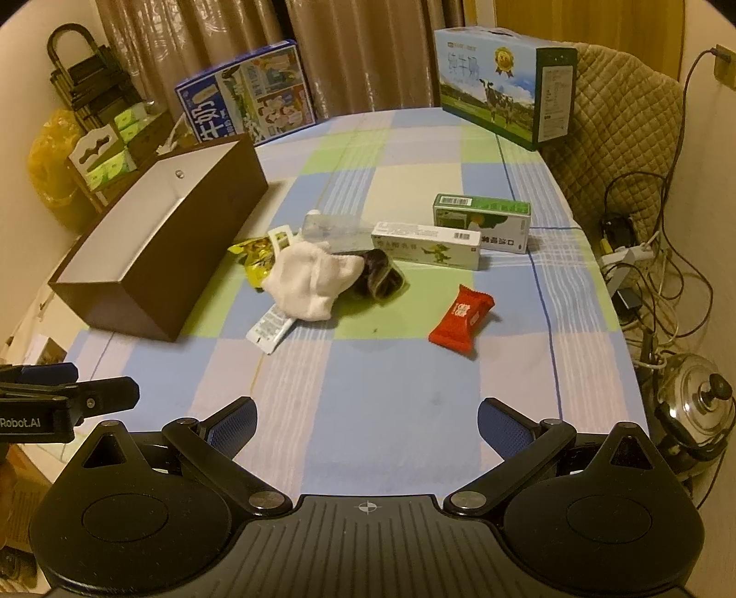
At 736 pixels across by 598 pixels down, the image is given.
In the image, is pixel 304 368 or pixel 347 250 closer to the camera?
pixel 304 368

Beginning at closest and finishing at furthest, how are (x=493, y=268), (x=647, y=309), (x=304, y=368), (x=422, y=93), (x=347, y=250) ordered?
(x=304, y=368)
(x=493, y=268)
(x=347, y=250)
(x=647, y=309)
(x=422, y=93)

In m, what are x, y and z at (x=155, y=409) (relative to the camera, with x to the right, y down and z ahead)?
(-0.245, 0.106, 0.331)

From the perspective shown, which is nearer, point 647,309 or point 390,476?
point 390,476

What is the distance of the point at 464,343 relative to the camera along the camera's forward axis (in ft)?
1.000

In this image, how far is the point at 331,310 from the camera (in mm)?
377

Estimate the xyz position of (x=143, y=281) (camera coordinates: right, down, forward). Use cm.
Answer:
(-25.5, -4.1, 32.8)

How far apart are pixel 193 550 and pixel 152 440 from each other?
46mm

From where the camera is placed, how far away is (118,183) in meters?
1.058

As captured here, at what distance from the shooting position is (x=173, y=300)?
0.381 m

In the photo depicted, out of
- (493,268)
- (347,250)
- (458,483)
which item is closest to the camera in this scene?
(458,483)

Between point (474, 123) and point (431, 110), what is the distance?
127 mm

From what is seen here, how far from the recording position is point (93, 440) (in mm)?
62

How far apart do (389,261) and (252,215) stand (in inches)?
11.47

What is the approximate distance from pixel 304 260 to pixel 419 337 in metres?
0.137

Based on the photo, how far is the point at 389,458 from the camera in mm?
267

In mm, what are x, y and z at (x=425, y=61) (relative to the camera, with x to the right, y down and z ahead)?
(250, -1119, 1183)

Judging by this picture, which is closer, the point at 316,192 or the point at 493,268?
the point at 493,268

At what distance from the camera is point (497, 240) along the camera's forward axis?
38.0cm

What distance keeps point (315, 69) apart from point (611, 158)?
53.34 inches

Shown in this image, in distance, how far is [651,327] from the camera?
58.4cm

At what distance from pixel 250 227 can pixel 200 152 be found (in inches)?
7.98

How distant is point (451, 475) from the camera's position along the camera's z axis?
0.248m
